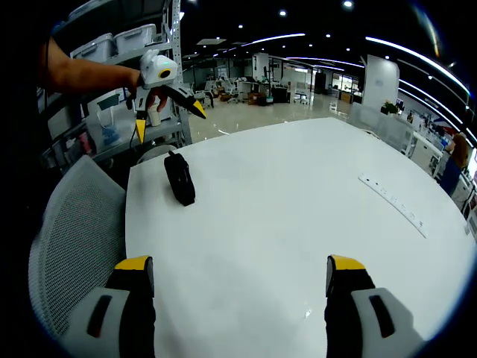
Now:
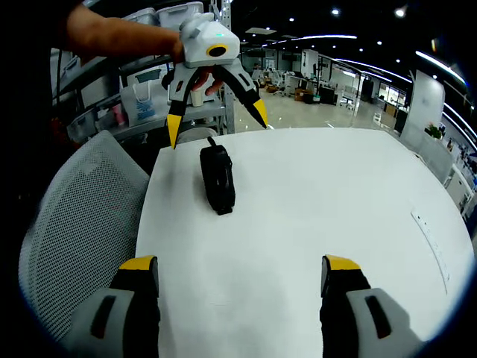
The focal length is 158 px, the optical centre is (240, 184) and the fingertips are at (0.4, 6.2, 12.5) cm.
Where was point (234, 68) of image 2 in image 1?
[175, 85]
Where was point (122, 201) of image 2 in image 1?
[107, 212]
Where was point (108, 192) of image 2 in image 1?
[95, 206]
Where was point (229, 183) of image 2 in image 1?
[188, 179]
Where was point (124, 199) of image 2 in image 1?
[108, 211]
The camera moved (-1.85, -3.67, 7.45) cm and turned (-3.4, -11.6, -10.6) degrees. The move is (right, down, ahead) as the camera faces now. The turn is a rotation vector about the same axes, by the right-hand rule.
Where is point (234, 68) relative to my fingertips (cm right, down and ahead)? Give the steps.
In image 1: (175, 85)
Lens distortion: too large to triangulate
Depth ≈ 19.9 cm
Right of the camera ≈ -1.0 cm
Down from the camera ≈ -18.3 cm
Offset = (right, down, depth) − fingertips = (-1.0, -18.3, 19.9) − (0.4, 6.2, 12.5) = (-1.4, -24.5, 7.4) cm
Between the fingers? no
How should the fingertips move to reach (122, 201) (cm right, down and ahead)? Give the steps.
In image 1: (107, 212)
Lens distortion: too large to triangulate
Depth ≈ 24.3 cm
Right of the camera ≈ -23.1 cm
Down from the camera ≈ 3.2 cm
Offset = (right, down, depth) − fingertips = (-23.1, 3.2, 24.3) − (0.4, 6.2, 12.5) = (-23.5, -3.0, 11.8) cm
Between the fingers? no
